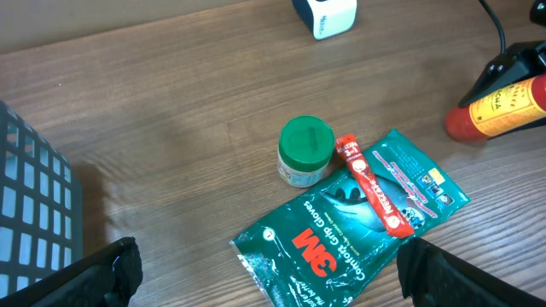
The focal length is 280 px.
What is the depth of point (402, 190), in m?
0.37
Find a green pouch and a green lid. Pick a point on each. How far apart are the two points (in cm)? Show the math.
Green pouch: pixel (317, 248), depth ≈ 33.5 cm
Green lid: pixel (305, 143), depth ≈ 32.4 cm
Difference across the image ≈ 12.8 cm
Depth difference = 33.5 - 32.4 = 1.1 cm
Total distance = √(difference across the image² + depth difference²) = √(12.8² + 1.1²) = 12.8 cm
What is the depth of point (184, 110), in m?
0.45
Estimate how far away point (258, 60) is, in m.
0.50
